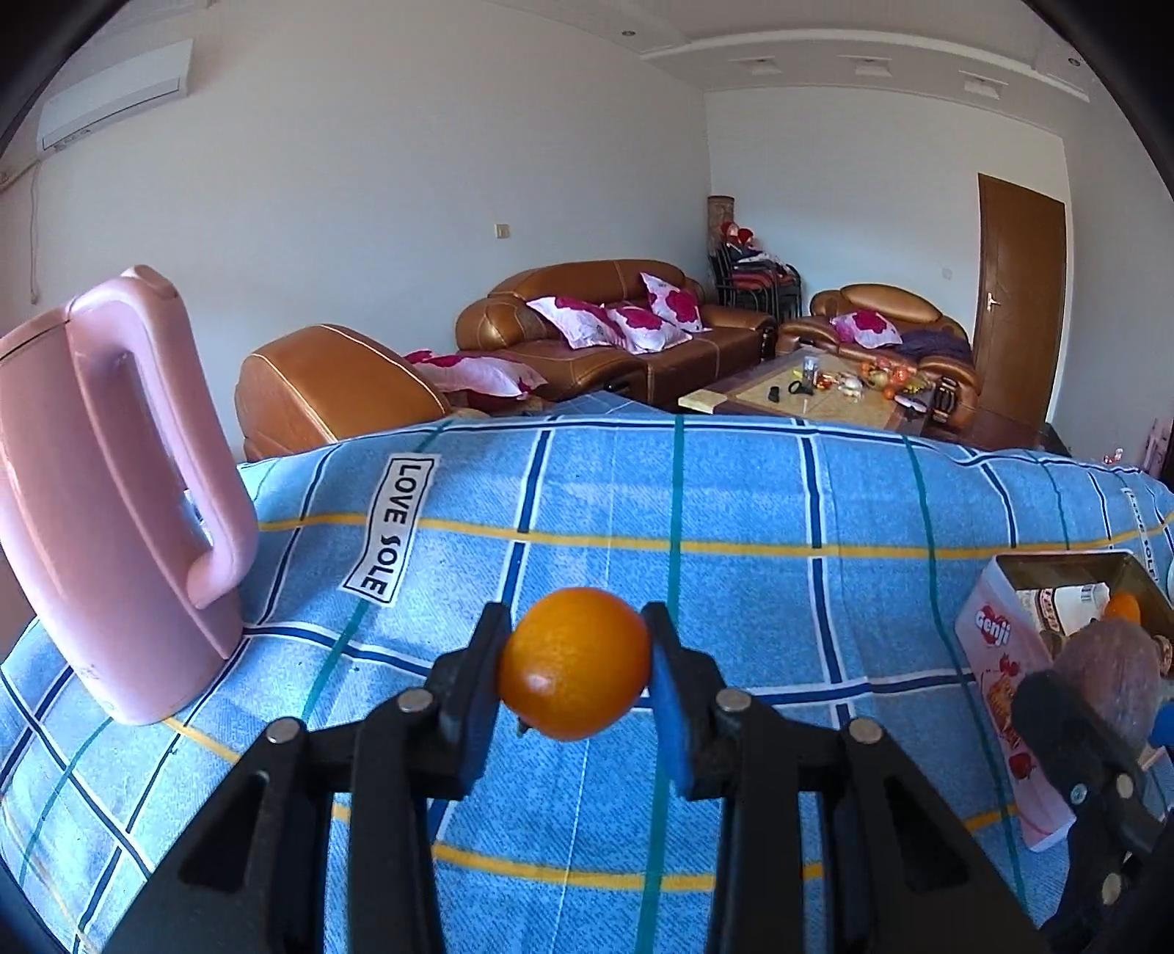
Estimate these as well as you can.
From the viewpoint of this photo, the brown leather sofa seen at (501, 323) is 209.3 centimeters away.
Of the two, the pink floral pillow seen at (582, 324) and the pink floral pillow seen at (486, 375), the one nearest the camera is the pink floral pillow seen at (486, 375).
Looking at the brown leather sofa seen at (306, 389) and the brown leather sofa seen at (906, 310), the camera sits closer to the brown leather sofa seen at (306, 389).
